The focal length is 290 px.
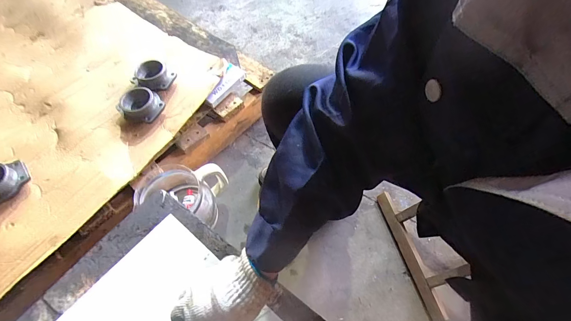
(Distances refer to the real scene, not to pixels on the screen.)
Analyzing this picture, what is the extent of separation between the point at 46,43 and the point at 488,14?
1.32m

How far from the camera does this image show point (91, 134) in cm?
79.8

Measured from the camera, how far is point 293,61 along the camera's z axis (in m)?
1.15

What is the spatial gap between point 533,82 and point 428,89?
57 mm

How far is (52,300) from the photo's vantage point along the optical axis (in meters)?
0.43

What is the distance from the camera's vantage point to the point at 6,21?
1.08 meters

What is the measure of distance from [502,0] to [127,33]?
46.52 inches

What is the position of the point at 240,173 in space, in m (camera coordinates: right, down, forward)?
(-0.132, 0.038, 0.857)

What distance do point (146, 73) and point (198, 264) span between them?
0.65m

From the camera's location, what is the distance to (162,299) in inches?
16.50

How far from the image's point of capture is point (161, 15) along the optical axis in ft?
3.76

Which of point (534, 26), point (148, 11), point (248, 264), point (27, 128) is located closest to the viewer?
point (534, 26)

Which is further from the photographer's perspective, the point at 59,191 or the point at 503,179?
the point at 59,191

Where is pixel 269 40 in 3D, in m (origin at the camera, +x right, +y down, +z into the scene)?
(-0.069, -0.512, 1.235)

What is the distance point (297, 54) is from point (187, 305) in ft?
3.41

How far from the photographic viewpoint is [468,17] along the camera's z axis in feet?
0.55

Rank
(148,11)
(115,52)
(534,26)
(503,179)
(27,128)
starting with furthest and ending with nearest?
(148,11) → (115,52) → (27,128) → (503,179) → (534,26)

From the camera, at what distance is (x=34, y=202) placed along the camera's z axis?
27.26 inches

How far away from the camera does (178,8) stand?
1556 millimetres

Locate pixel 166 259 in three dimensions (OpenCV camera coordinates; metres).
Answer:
(-0.184, 0.153, 0.450)

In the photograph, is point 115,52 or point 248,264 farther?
point 115,52

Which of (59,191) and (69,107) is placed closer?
(59,191)
